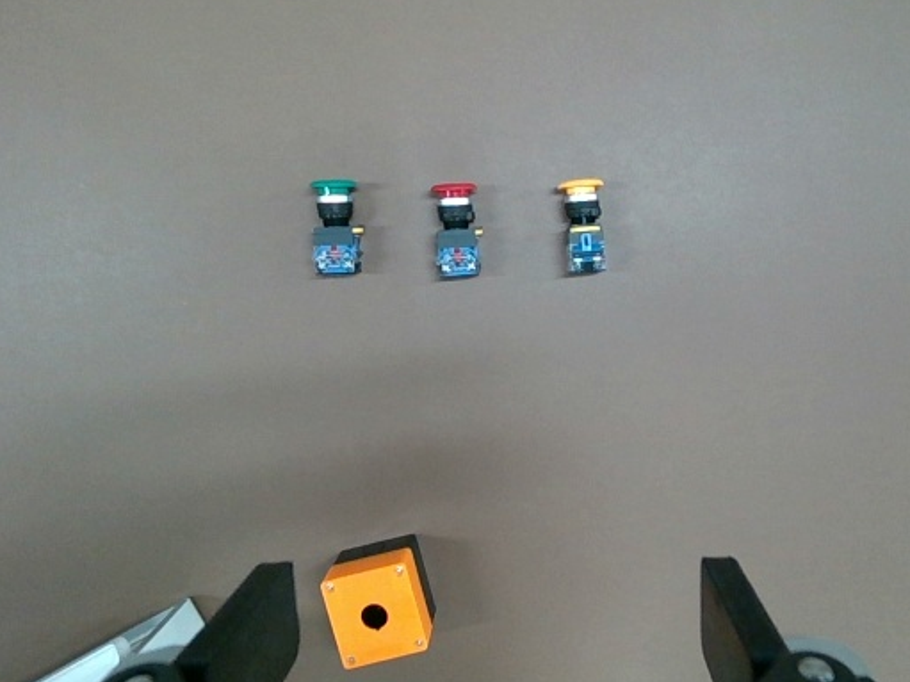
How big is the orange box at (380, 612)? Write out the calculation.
Physical size ≈ 9.4 cm
Endpoints: (365, 547), (392, 658)
Size in the image = √((392 − 365)² + (658 − 547)²) = 114 px
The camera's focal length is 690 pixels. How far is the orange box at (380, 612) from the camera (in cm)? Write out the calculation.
Distance = focal length × physical size / size in the image = 690 × 9.4 / 114 = 56.9 cm
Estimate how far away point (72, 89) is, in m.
0.574
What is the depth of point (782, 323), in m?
0.613
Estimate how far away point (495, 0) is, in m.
0.578
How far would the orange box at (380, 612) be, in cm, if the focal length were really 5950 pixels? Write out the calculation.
Distance = focal length × physical size / size in the image = 5950 × 9.4 / 114 = 490.6 cm
